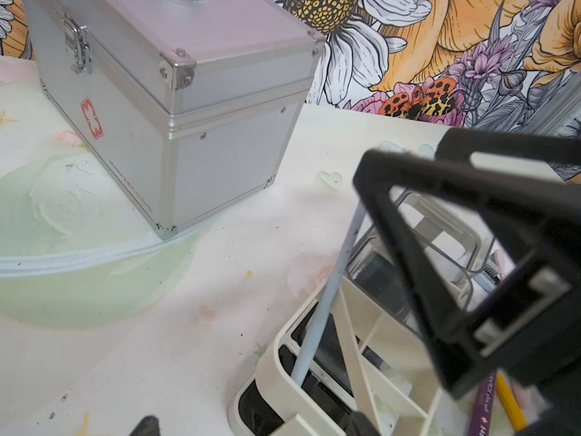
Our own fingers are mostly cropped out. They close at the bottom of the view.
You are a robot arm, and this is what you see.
If the jaws kept going straight ahead, would they pass within 2 cm of the toothbrush holder at 268,371? No
Which is the shorter reach from the fingertips, the pale blue toothbrush at 327,300 or the silver metal case at 184,115? The pale blue toothbrush
Work out how far the toothbrush holder at 268,371 is from the camera's viewpoint. I need it in cm. ~17.1 cm
